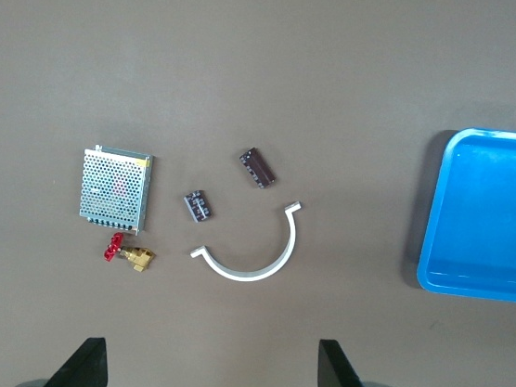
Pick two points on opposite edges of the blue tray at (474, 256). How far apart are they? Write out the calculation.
Real size ≈ 26.4 cm
Opposite edges: (472, 296), (488, 130)
Size in the image = sqrt((488 - 472)^2 + (296 - 130)^2) = 167 px
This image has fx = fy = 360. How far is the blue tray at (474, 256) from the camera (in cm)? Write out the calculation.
Distance = focal length * real size / size in the image = 360 * 26.4 / 167 = 56.9 cm
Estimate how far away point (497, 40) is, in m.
0.530
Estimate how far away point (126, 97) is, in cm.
57.6
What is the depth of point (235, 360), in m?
0.668
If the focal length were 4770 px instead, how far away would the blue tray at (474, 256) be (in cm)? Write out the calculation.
Distance = focal length * real size / size in the image = 4770 * 26.4 / 167 = 754.1 cm
